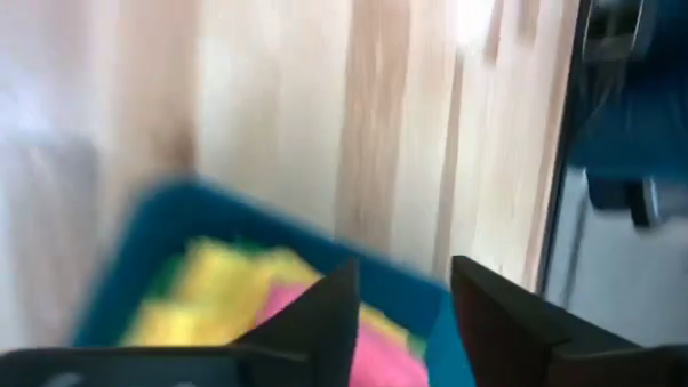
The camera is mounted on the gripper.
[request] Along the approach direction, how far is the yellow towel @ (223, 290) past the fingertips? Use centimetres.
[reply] 4.7 cm
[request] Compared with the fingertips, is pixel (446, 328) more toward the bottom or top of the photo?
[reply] bottom
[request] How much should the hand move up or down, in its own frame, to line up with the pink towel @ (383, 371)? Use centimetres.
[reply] 9.5 cm down
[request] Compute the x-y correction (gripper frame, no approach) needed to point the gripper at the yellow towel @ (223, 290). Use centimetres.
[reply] 7.6 cm left, 3.6 cm down
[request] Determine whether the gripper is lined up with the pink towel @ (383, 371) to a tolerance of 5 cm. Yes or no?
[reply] no
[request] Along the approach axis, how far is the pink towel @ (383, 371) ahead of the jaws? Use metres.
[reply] 0.062 m
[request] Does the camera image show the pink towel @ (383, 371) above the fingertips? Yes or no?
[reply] no
